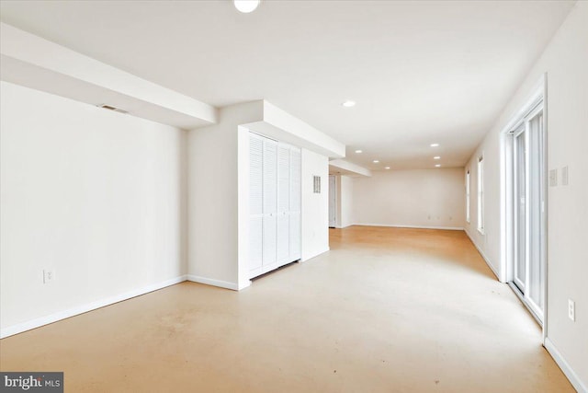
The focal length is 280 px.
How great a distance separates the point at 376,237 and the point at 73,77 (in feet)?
25.9

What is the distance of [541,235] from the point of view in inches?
115

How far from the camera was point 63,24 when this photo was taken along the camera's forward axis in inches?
78.5

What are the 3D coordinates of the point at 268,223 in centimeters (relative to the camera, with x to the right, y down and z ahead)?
(-40, 43, 450)

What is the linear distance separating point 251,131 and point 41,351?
3.17m

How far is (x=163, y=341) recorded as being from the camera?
2398mm

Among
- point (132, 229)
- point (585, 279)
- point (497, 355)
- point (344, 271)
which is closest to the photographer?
point (585, 279)

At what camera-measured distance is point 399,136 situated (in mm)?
5641

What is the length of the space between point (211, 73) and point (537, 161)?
11.7ft

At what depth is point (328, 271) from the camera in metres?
4.73

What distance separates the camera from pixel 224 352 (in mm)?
2240

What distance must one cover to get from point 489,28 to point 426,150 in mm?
5500

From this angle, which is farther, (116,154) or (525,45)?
(116,154)

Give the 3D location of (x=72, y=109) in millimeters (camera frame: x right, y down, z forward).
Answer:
(-2312, -909, 2930)

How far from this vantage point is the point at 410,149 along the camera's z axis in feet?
23.2

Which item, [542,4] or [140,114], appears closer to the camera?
[542,4]

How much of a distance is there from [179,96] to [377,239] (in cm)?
661

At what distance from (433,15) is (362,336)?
8.35 feet

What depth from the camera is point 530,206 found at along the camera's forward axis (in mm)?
3264

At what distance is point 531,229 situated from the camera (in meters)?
3.24

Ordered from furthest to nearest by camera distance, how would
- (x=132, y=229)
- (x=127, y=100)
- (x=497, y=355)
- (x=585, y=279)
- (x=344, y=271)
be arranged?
(x=344, y=271) → (x=132, y=229) → (x=127, y=100) → (x=497, y=355) → (x=585, y=279)

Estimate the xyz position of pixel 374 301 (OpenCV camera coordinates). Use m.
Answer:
(0.96, 1.25, 3.37)
